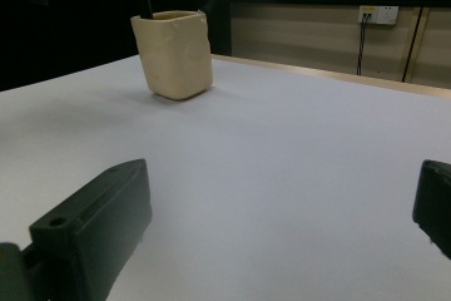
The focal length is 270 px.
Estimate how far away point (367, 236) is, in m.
0.185
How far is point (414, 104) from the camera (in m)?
0.351
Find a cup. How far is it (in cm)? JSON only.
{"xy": [171, 35], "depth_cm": 34.4}
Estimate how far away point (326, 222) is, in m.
0.196
